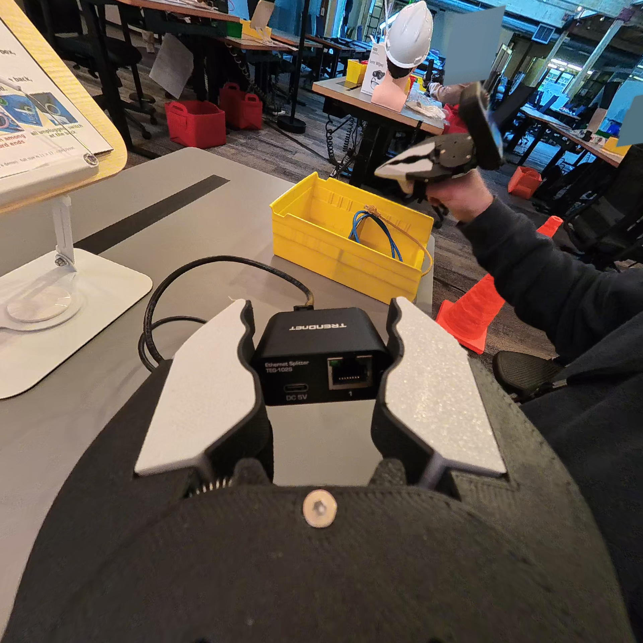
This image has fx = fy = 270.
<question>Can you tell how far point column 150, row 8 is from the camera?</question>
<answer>1.638 metres</answer>
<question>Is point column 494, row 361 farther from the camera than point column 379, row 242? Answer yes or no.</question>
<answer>no</answer>
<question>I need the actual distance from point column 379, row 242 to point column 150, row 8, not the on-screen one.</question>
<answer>2.307 metres</answer>
